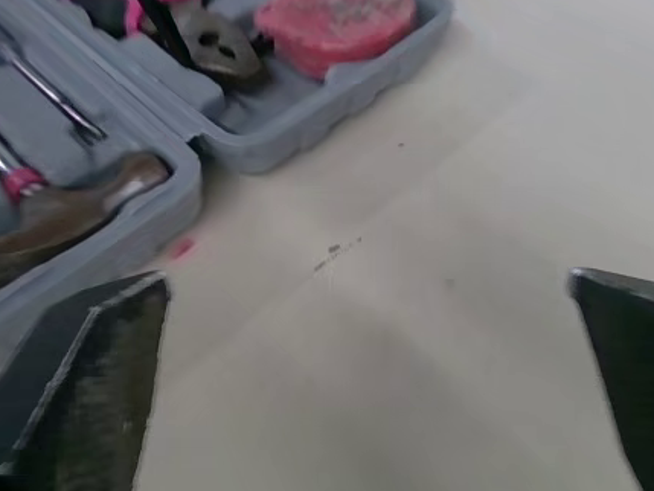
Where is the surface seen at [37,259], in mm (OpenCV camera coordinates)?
(-84, 4, 171)

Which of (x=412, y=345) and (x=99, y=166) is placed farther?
(x=99, y=166)

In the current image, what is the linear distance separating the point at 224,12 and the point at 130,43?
0.042 meters

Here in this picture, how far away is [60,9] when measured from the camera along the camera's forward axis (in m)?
0.239

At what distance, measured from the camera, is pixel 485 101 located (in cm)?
23.0

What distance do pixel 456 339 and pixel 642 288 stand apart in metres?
0.090

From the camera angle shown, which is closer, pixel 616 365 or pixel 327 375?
pixel 616 365

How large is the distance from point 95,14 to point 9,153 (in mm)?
78

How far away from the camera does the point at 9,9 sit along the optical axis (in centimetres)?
24.0

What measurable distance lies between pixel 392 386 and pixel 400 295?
2.9cm

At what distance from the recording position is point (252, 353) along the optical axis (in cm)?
16.8

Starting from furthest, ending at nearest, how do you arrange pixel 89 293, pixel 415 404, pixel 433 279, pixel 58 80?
pixel 58 80 → pixel 433 279 → pixel 415 404 → pixel 89 293

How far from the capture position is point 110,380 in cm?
7.2

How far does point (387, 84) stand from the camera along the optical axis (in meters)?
0.230

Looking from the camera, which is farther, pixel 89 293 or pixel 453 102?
pixel 453 102

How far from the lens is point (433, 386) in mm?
162

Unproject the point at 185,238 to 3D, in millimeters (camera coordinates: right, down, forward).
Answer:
(-45, -2, 191)

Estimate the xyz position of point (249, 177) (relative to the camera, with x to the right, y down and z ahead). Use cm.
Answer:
(-2.7, -2.3, 20.4)

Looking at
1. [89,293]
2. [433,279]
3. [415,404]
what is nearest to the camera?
[89,293]

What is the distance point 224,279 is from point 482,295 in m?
0.078

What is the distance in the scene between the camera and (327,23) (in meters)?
0.230

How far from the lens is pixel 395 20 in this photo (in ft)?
0.754

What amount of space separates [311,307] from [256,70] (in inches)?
3.75
